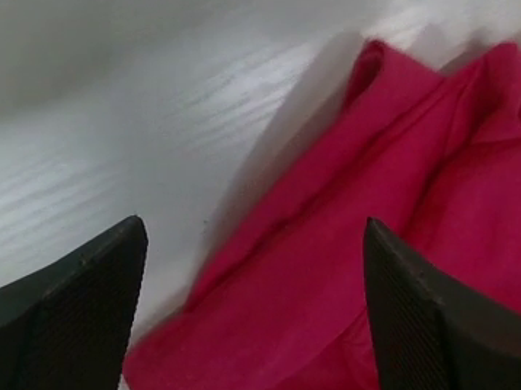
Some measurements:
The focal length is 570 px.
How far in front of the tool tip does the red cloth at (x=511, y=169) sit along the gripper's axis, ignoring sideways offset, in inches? 3.0 in
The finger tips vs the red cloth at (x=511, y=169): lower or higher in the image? lower
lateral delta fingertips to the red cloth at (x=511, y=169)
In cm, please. 11.1 cm to the right
